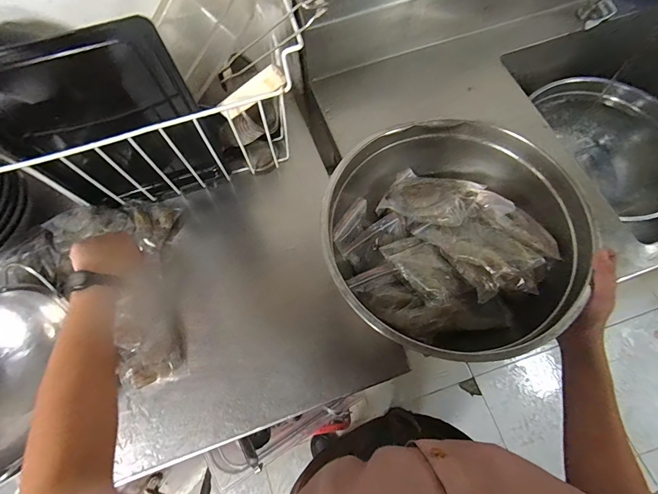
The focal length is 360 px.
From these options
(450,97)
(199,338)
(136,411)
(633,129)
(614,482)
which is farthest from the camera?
(633,129)

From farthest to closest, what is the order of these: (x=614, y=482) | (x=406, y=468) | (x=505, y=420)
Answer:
(x=505, y=420) > (x=614, y=482) > (x=406, y=468)

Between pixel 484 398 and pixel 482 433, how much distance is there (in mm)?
119

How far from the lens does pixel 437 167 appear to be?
589 millimetres

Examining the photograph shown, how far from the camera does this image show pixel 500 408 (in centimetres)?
128.9

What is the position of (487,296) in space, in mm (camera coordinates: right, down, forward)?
(201, 63, 451)

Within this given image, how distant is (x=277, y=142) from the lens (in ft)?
2.23

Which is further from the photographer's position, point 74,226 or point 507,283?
point 74,226

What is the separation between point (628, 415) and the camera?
1341 millimetres

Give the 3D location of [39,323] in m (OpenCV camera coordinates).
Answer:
(-0.407, 0.107, 0.496)

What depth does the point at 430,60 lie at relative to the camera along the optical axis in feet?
2.42

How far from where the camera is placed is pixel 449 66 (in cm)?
72.9

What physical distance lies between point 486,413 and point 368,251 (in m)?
1.10

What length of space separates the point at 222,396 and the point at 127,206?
36.2cm

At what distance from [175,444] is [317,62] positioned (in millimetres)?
684

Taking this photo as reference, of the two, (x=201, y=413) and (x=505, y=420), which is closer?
(x=201, y=413)

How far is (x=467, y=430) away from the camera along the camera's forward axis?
1.28m

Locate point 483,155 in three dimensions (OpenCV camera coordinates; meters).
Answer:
(0.238, -0.140, 0.553)

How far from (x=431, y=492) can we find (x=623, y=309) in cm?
163.0

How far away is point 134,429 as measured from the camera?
0.49 m

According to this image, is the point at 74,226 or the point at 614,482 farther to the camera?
the point at 74,226

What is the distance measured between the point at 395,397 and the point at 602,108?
1.10 m

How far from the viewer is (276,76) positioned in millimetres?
473
